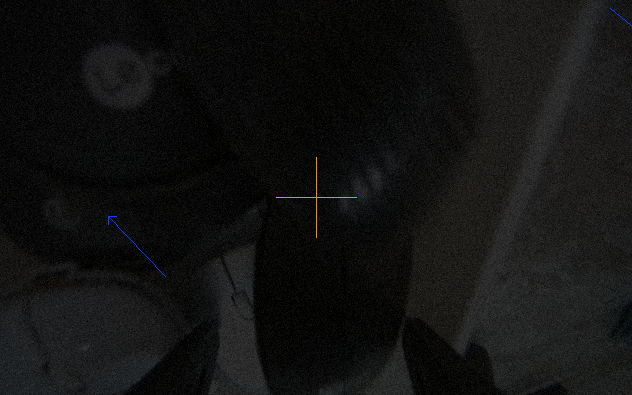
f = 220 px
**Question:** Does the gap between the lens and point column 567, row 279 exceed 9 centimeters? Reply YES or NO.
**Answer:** YES

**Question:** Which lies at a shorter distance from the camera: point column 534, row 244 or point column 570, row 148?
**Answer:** Point column 570, row 148

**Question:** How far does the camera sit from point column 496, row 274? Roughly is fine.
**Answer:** About 18 centimeters

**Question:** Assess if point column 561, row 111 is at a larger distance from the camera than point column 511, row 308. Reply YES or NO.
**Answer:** NO

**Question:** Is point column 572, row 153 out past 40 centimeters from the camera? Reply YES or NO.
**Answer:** NO

